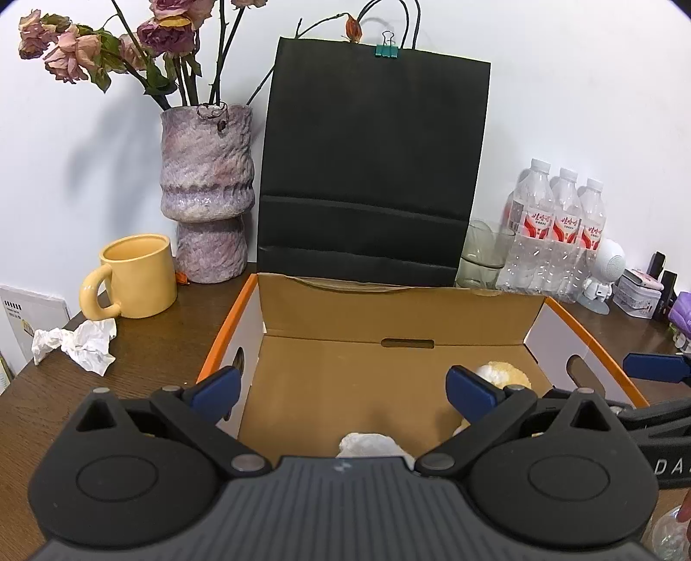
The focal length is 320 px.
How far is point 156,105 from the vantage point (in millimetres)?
409

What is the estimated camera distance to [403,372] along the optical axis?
30.2cm

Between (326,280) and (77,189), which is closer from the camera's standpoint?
(326,280)

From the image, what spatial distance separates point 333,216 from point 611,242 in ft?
1.67

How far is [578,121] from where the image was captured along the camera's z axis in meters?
0.39

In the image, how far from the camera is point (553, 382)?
0.945 ft

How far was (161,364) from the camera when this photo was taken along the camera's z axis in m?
0.27

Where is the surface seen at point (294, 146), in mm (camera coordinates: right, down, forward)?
(-57, -163, 343)

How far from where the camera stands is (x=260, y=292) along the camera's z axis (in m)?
0.31

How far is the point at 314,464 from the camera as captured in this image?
0.06 meters

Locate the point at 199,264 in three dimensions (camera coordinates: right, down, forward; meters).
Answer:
(-0.196, -0.033, 0.409)

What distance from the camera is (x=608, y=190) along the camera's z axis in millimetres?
437

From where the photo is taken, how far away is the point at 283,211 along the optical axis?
37.4 cm

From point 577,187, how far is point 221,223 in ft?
1.93

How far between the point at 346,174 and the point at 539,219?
0.30 meters

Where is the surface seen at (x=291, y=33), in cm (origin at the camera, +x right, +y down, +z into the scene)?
(-7.7, -37.5, 35.9)

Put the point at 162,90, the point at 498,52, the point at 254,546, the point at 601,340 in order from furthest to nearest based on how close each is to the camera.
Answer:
1. the point at 601,340
2. the point at 498,52
3. the point at 162,90
4. the point at 254,546

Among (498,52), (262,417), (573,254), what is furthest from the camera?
(573,254)

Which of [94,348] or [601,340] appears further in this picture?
[601,340]

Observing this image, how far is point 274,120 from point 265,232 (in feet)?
0.45

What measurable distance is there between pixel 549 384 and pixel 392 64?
15.73 inches

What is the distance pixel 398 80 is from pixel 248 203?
0.806ft

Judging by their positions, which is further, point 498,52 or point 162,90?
point 498,52
